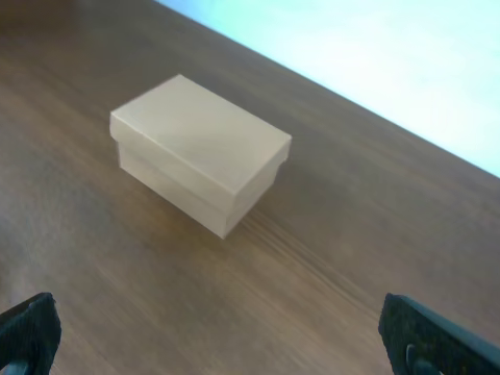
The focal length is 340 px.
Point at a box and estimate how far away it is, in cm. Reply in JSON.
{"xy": [206, 154], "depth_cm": 40.7}
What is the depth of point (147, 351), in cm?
35.5
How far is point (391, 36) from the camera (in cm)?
61.3
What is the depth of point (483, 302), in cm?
45.0
